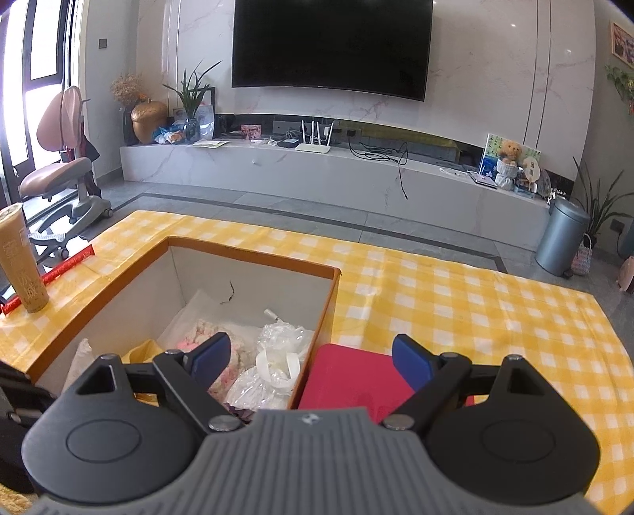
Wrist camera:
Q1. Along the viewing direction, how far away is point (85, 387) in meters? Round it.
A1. 0.06 m

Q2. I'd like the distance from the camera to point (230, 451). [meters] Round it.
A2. 0.05 m

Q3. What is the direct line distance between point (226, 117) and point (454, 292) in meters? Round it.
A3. 1.88 m

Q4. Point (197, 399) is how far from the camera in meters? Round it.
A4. 0.07 m

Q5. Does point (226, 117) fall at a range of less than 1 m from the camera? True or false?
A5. false

